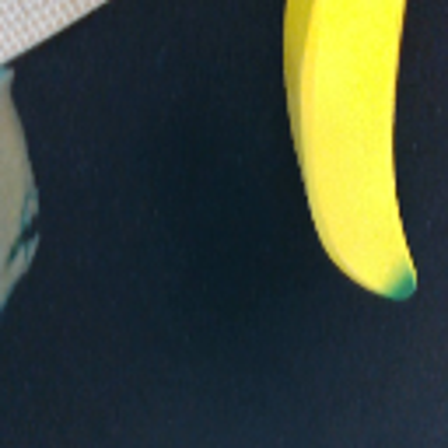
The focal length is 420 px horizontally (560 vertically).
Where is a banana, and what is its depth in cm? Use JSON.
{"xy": [355, 141], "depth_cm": 9.3}
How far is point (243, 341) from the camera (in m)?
0.14
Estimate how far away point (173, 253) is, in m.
0.13
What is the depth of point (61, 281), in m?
0.13
